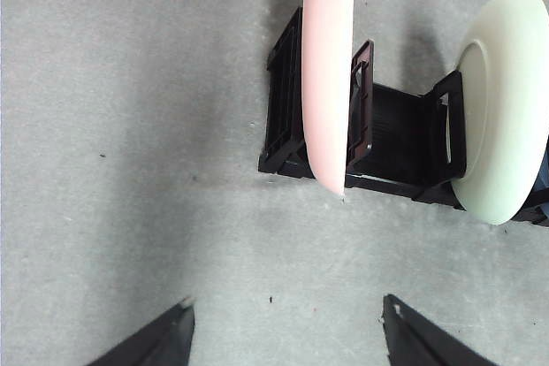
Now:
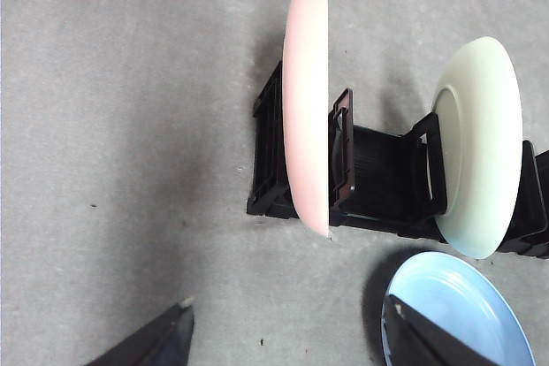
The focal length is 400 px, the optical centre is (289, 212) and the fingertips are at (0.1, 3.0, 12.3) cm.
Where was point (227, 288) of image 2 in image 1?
[237, 245]
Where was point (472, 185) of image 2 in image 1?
[496, 146]
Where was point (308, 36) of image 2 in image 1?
out of view
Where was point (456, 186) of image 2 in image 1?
[478, 148]
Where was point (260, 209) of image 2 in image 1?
[272, 166]
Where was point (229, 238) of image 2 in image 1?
[240, 195]
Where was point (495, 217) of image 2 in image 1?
[517, 182]
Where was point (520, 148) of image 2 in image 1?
out of view
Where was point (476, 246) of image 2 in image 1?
[494, 210]
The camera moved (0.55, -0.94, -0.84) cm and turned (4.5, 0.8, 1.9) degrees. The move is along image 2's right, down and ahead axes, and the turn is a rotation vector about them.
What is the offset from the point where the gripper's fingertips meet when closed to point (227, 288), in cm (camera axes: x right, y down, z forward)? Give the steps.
Same point in image 1: (237, 245)
Lens distortion: small
With the camera's turn undone = (237, 245) rotated by (-4.5, -0.8, -1.9) degrees = (232, 279)
Parallax in y = 279 - 288 = -9 px, too small to triangulate
Depth by eye: about 35.5 cm
Right of the camera = (x - centre x) * depth / focal length = (227 - 289) * 35.5 / 400 = -5.5 cm
Down from the camera = (y - centre y) * depth / focal length = (288 - 212) * 35.5 / 400 = 6.7 cm
From the fingertips = (right, down, depth) - fingertips = (-5.5, 6.7, 35.5) - (0.1, 3.0, 12.3) = (-5.6, 3.7, 23.2) cm
Between the fingers? no
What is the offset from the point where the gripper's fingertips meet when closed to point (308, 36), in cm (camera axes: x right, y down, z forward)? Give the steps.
Same point in image 1: out of view, so can't triangulate
Depth by eye: about 23.4 cm
Right of the camera = (x - centre x) * depth / focal length = (308 - 289) * 23.4 / 400 = 1.1 cm
Down from the camera = (y - centre y) * depth / focal length = (36 - 212) * 23.4 / 400 = -10.3 cm
From the fingertips = (right, down, depth) - fingertips = (1.1, -10.3, 23.4) - (0.1, 3.0, 12.3) = (1.0, -13.3, 11.1) cm
Between the fingers? no
